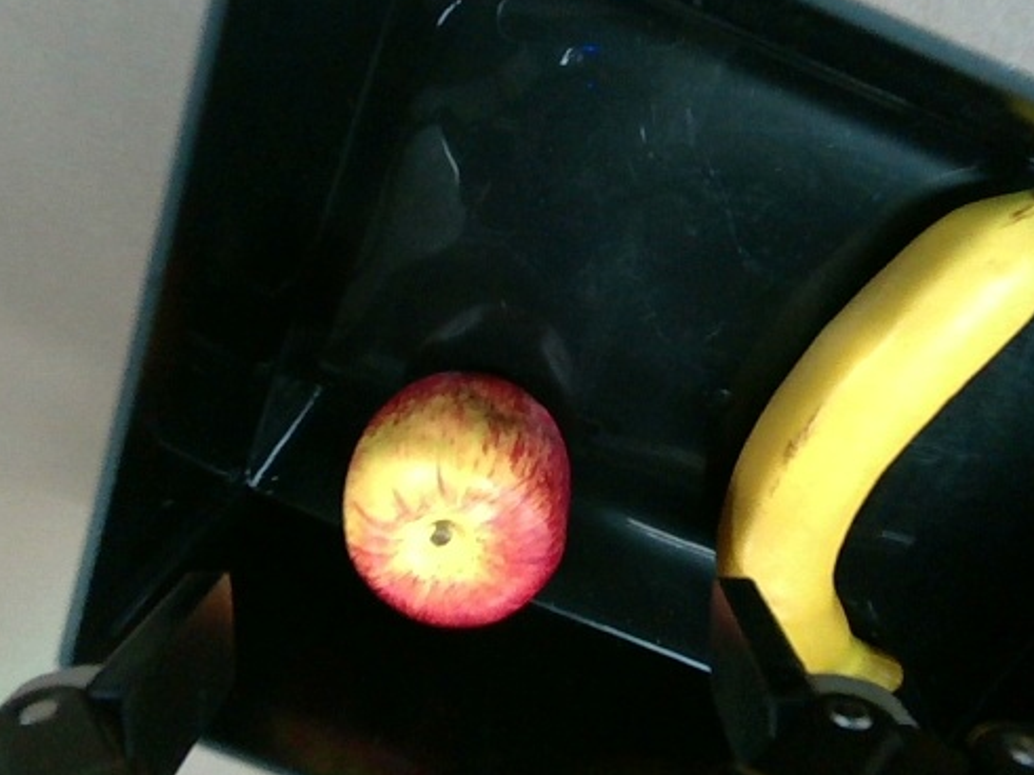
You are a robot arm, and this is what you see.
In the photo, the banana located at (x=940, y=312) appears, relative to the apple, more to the right.
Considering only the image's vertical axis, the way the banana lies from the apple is up.
